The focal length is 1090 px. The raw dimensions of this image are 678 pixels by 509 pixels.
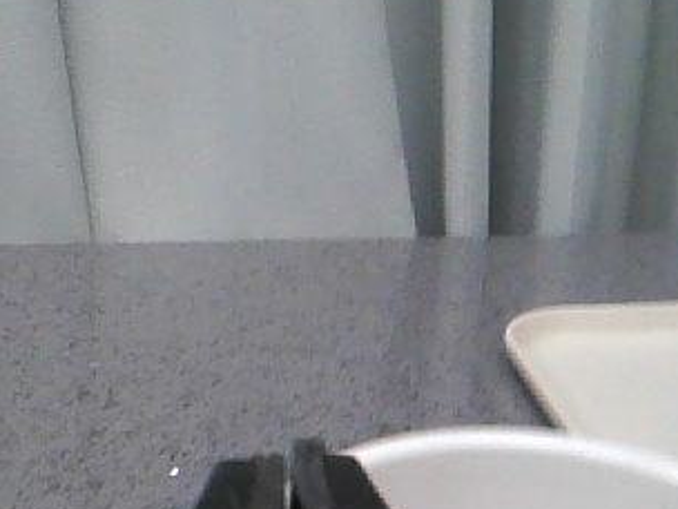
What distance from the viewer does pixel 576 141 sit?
63.9cm

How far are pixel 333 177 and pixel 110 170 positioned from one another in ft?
0.42

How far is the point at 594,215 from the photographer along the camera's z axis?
0.66 metres

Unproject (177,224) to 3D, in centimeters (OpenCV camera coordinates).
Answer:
(-9.3, -1.7, 62.7)

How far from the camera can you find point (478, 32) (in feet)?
2.01

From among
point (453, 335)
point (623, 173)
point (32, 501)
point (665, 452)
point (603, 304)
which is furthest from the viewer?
point (623, 173)

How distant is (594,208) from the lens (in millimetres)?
662

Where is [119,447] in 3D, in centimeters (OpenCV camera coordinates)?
(-7.9, 6.9, 38.7)

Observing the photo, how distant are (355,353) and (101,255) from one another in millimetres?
198

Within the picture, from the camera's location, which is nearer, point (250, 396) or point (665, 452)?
point (665, 452)

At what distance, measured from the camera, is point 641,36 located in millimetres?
643

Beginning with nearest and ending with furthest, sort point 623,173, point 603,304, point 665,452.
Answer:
point 665,452, point 603,304, point 623,173

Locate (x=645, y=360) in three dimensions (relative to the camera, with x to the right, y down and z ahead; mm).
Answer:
(127, 44, 461)

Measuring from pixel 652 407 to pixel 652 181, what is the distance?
27.8 centimetres

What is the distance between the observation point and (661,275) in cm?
57.7

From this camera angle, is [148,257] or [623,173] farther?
[623,173]

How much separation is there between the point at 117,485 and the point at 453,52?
1.140 feet

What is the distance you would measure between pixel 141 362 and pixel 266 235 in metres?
0.19

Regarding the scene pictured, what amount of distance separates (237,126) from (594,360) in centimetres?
25.1

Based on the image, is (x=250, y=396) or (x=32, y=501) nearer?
(x=32, y=501)

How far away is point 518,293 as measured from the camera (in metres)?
0.55

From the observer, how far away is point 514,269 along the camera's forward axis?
58.4 cm

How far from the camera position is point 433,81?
0.63 m
